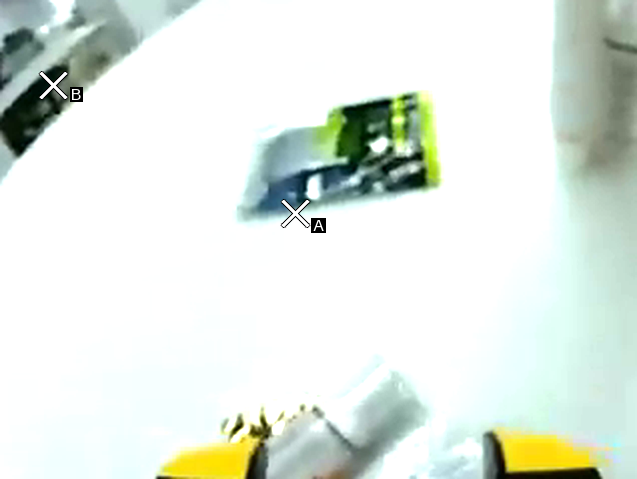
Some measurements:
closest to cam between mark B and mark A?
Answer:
mark A
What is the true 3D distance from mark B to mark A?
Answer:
316.6 cm
